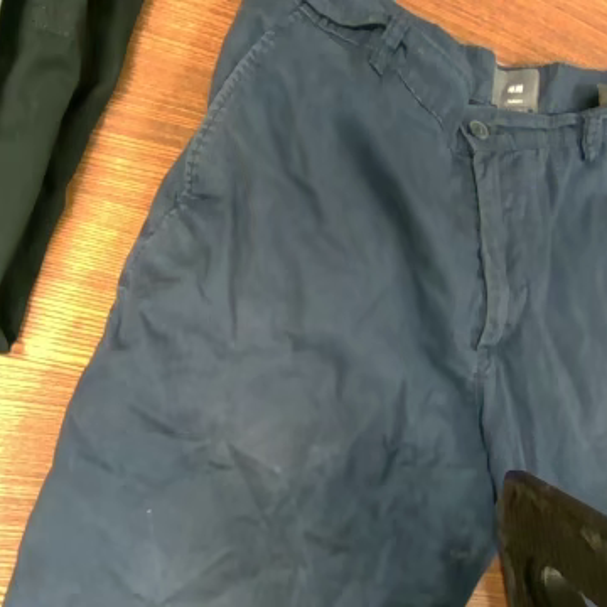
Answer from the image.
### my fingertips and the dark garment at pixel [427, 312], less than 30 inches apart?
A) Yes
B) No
A)

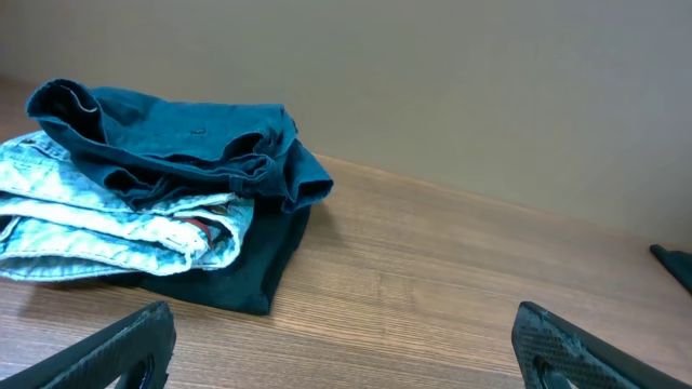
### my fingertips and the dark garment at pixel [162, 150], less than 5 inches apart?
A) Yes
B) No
B)

